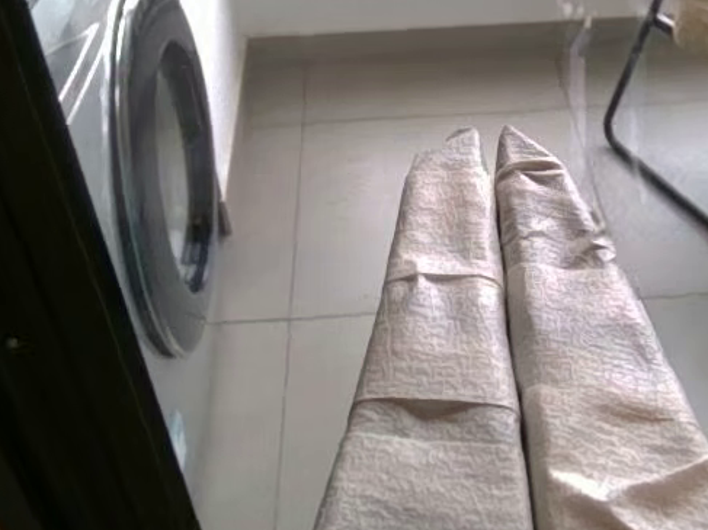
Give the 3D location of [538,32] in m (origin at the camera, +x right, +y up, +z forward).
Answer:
(0.435, 0.542, 2.179)

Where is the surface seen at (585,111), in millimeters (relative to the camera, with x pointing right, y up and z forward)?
(500, 328, 2002)

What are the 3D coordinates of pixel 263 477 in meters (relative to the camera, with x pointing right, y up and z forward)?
(-0.130, -0.316, 1.434)

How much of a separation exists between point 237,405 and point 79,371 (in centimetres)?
84.8

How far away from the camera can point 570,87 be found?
6.763 ft

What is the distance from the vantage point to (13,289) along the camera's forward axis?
0.636 m

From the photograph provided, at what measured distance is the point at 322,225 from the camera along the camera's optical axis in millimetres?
1814

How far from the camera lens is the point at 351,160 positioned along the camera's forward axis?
194.0 centimetres

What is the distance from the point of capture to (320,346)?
5.260 ft

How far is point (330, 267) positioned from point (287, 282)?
0.083 metres

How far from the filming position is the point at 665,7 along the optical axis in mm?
1752

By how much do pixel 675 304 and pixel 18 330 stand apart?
123.4 centimetres

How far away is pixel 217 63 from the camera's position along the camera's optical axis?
180.6 cm

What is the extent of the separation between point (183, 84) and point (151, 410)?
2.238 ft

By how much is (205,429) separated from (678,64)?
4.320 ft

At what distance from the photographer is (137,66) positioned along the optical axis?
42.29 inches

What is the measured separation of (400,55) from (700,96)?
0.678m

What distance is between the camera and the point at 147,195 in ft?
3.571
